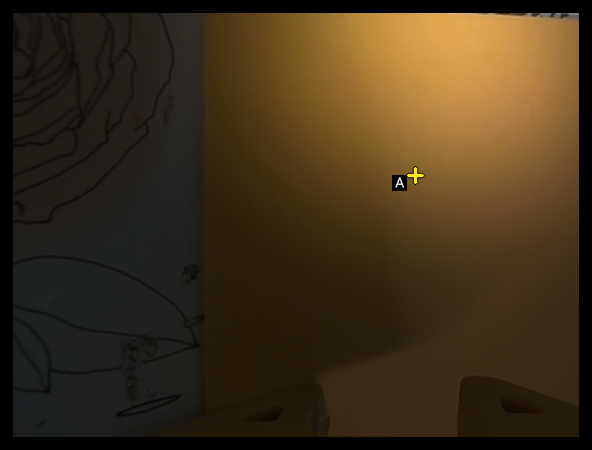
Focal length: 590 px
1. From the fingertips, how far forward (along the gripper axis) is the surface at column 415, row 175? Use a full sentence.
To be level with the surface at column 415, row 175, the gripper must still advance 14 mm.
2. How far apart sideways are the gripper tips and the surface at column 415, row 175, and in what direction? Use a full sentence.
Relative to the jaws, the side-to-side position of the surface at column 415, row 175 is 4 mm right.
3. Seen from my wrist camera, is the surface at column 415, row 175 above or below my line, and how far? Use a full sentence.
Seen from the wrist camera, the surface at column 415, row 175 sits off the gripper axis vertically, at 35 mm up.
